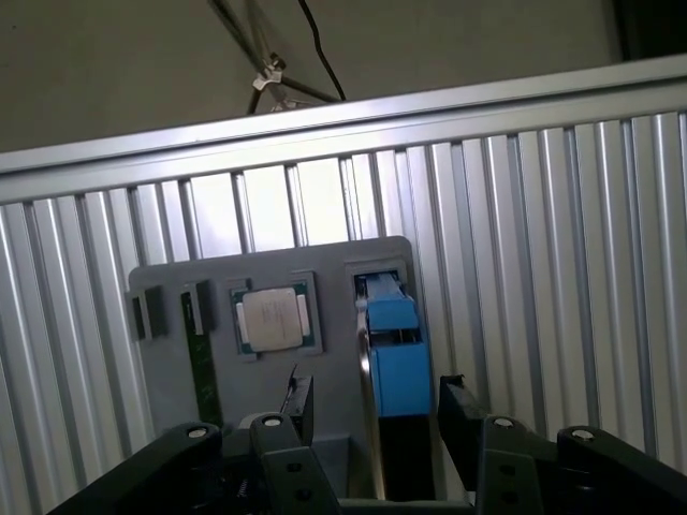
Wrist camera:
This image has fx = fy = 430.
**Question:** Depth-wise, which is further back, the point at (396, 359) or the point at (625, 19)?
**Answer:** The point at (625, 19).

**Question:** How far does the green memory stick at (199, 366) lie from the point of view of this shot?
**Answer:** ~0.293 m.

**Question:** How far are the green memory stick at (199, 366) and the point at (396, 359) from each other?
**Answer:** ~0.184 m.

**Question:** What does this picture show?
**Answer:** Black gripper fingers reach toward a gray holder with a processor chip, a thin green strip and a blue-and-black item, set against a ridged silver metal surface.

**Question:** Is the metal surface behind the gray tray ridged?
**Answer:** Yes, the metal surface has a row of raised ridges.

